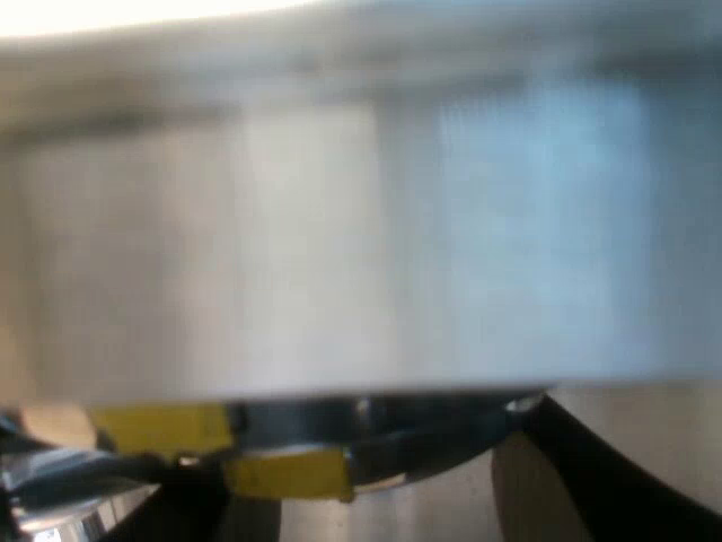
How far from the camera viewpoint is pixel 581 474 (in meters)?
0.107

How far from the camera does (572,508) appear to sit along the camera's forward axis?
103 millimetres

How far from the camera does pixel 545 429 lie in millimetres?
122

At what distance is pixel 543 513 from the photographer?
0.119 metres
